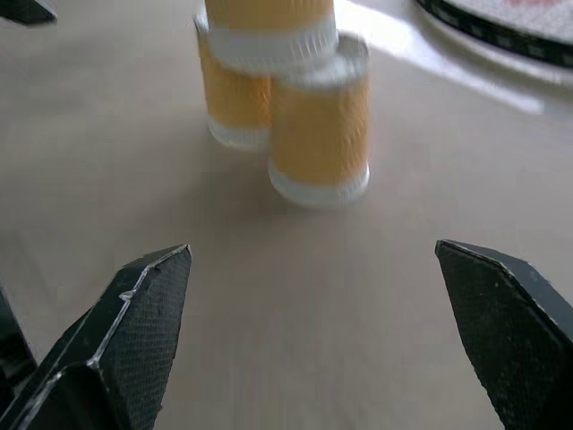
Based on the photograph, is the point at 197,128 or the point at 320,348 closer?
the point at 320,348

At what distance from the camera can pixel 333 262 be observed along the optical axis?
0.206 metres

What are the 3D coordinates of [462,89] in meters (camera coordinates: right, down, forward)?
(0.148, -0.104, 0.289)

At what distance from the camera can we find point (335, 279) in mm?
200

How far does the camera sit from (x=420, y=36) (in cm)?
34.0

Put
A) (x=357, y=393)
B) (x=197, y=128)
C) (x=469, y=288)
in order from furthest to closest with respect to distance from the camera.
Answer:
(x=197, y=128) > (x=357, y=393) > (x=469, y=288)

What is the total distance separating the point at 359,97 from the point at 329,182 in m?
0.058

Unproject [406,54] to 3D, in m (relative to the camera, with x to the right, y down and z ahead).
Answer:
(0.115, -0.149, 0.325)

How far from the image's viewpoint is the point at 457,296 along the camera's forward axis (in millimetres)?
91

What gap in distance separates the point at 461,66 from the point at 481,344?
0.980 feet

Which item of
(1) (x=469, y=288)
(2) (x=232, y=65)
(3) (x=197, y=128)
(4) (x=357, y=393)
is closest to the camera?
(1) (x=469, y=288)

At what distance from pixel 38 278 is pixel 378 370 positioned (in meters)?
0.205

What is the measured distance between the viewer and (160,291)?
0.264 feet

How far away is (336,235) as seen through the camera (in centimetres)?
21.6

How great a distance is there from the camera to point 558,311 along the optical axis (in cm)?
6.1

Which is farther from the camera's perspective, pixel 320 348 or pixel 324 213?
pixel 324 213

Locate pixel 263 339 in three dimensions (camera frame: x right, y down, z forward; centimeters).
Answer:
(-1.0, 6.4, 18.3)

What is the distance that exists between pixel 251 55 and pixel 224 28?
0.79 inches

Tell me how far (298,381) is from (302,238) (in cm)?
8.1

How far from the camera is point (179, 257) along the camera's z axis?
0.095 meters

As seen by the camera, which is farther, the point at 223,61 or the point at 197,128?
the point at 197,128

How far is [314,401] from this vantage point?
16.5cm

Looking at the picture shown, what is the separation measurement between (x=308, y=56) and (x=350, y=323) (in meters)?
0.144
